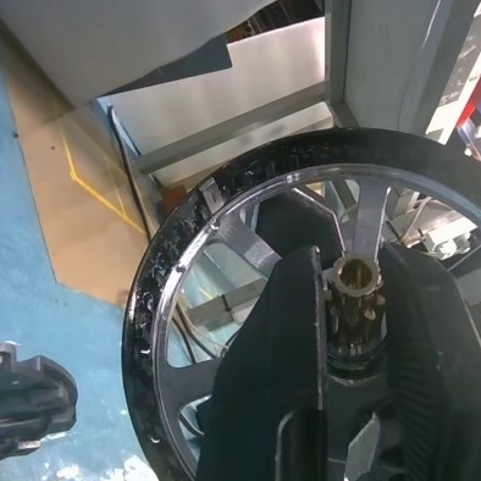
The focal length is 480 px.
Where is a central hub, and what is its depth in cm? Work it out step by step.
Pixel: (355, 302)
Opposite edges: (355, 254), (355, 359)
Size in pixels = 359 − 254 = 105 px
Real size ≈ 2.0 cm
Distance from the camera = focal length × real size ÷ size in pixels = 480 × 2.0 ÷ 105 = 9.1 cm
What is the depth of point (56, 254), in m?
0.512
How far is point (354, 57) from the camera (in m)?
0.892
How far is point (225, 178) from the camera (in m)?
0.114
